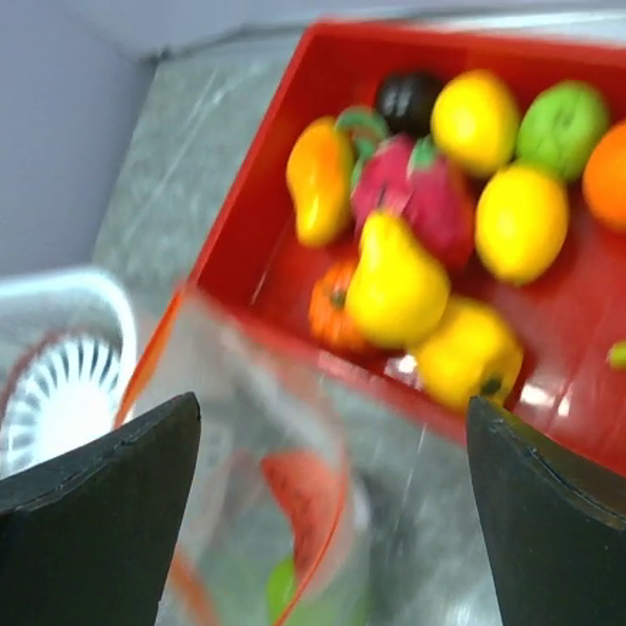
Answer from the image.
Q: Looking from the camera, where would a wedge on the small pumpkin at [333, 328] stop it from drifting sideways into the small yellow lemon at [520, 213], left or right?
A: right
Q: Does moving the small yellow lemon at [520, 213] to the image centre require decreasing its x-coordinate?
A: yes
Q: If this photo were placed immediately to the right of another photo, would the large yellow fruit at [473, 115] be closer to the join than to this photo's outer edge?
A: no
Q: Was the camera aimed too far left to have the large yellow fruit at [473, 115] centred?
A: yes
